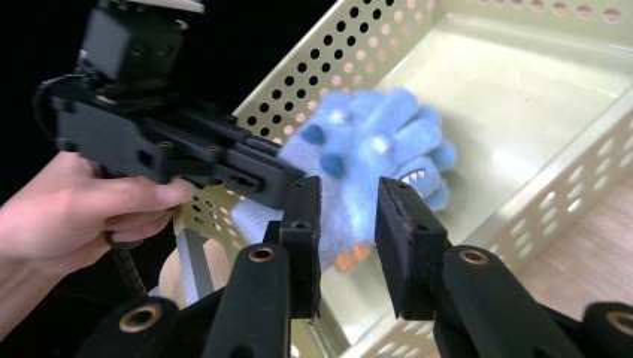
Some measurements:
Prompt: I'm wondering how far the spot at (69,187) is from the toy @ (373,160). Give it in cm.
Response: 16.7cm.

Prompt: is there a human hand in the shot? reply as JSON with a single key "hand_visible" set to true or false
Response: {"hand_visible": true}

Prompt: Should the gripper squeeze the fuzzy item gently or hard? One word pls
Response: Gently

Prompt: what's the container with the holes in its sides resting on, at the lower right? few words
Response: a light wood-look surface

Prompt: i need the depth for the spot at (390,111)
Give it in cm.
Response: 19.4cm.

